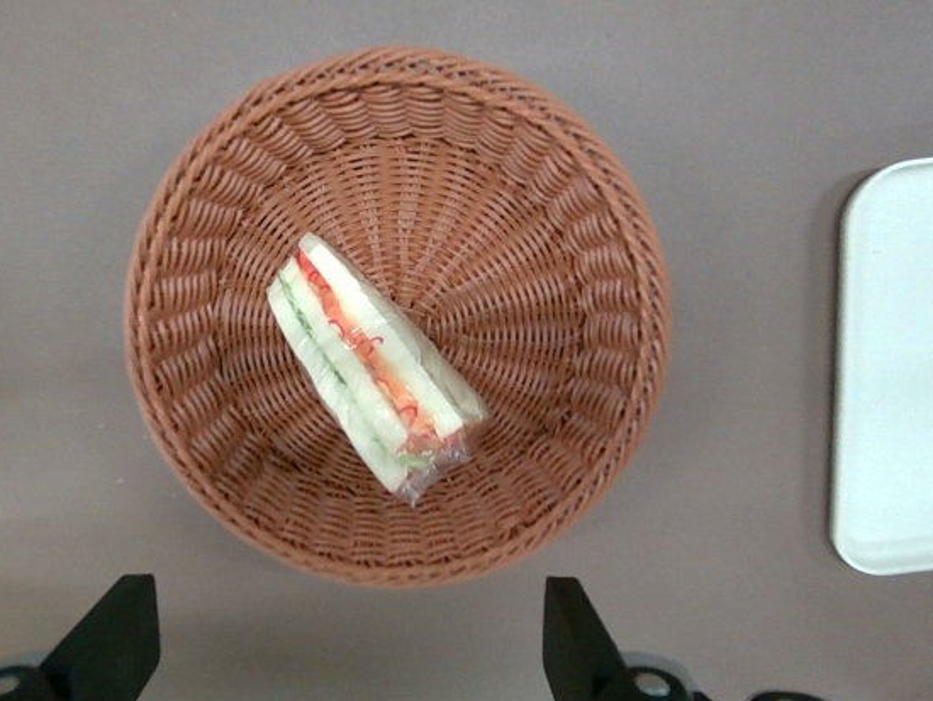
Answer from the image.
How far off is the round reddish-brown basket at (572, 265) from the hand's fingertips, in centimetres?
27.5 cm.
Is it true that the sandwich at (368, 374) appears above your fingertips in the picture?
Yes.
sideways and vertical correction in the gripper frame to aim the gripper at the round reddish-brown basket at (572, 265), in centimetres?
Right: 11.2 cm and up: 7.8 cm.
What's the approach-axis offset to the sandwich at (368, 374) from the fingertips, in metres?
0.157 m.
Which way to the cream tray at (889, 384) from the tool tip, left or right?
Right.
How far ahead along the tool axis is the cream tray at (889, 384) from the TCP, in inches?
9.9 in.
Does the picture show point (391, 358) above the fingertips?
Yes.
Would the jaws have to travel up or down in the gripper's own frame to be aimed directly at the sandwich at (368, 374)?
Up.
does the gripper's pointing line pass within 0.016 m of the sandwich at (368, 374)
No.
